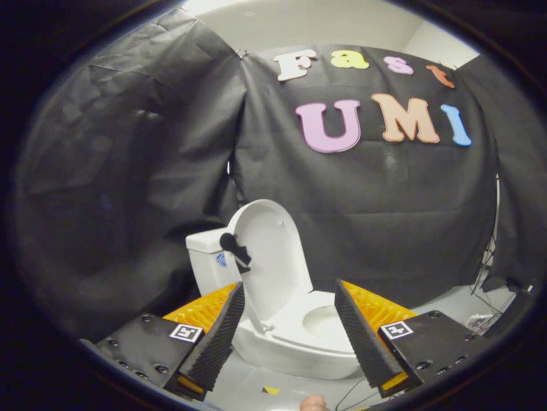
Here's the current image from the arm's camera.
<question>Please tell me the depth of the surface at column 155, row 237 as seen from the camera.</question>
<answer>45.9 centimetres, roughly.</answer>
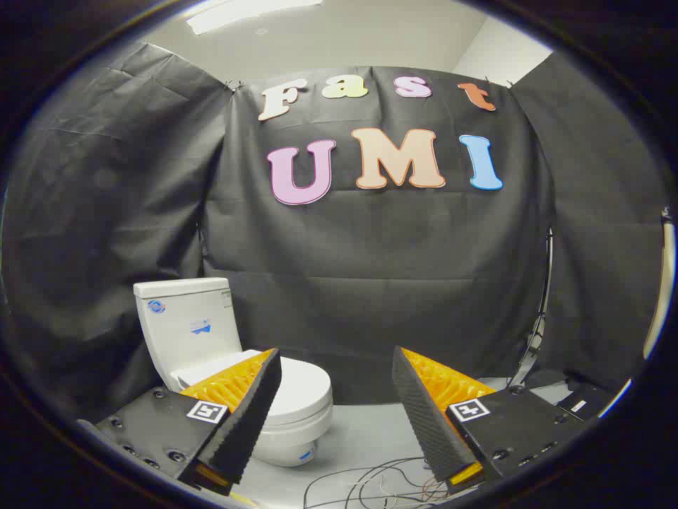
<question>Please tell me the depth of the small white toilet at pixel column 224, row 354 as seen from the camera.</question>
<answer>64.6 centimetres, roughly.</answer>
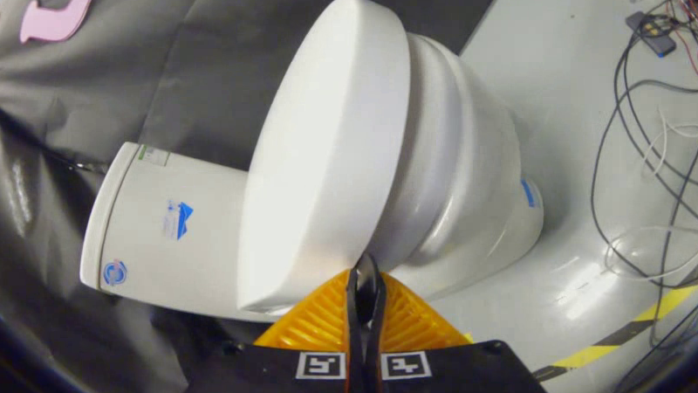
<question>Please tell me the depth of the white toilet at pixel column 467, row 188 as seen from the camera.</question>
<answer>13.7 centimetres, roughly.</answer>
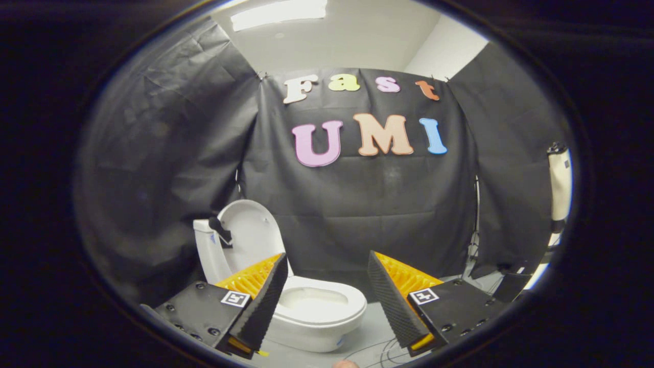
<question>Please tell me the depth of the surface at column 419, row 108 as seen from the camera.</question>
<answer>91.4 centimetres, roughly.</answer>
